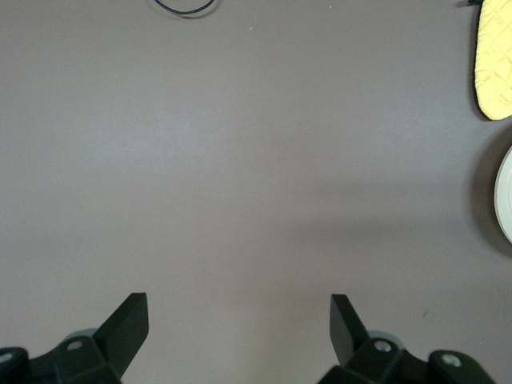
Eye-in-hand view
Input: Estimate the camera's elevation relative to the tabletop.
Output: 0.624 meters
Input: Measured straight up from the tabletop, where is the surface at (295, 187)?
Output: 0.000 meters
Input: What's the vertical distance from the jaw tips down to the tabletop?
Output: 0.467 meters
